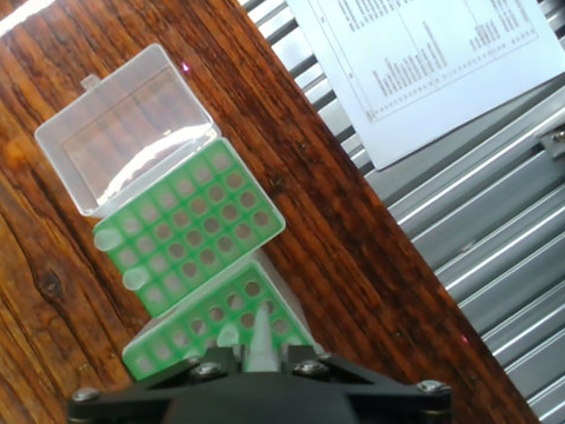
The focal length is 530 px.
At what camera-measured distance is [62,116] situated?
16.92 inches

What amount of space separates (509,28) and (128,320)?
1.565 feet

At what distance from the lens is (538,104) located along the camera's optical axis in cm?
53.1

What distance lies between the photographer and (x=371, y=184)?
535 millimetres

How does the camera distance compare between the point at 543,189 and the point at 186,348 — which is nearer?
the point at 186,348

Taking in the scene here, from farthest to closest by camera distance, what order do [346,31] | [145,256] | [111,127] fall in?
[346,31] → [111,127] → [145,256]

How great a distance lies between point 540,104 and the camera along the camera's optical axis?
531mm

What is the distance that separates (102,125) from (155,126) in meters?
0.060

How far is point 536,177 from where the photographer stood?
53.5 cm

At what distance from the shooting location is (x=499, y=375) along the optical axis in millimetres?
539

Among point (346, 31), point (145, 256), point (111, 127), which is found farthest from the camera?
point (346, 31)

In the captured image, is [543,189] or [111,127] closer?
[111,127]

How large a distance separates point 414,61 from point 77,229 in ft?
1.241

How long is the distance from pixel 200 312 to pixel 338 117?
245 mm

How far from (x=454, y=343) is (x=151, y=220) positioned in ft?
1.077

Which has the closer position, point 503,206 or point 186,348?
point 186,348

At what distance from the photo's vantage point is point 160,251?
0.403 metres

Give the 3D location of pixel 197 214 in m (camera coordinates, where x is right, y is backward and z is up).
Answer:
(-0.065, -0.403, -0.002)

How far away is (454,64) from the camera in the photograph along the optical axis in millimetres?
529

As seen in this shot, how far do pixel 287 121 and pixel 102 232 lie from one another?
0.738 ft

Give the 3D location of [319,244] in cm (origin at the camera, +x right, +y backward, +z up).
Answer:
(3.7, -53.6, -3.3)

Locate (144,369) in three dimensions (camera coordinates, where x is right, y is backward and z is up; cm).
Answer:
(-10.5, -40.5, -12.0)

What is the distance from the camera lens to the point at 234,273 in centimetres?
40.3
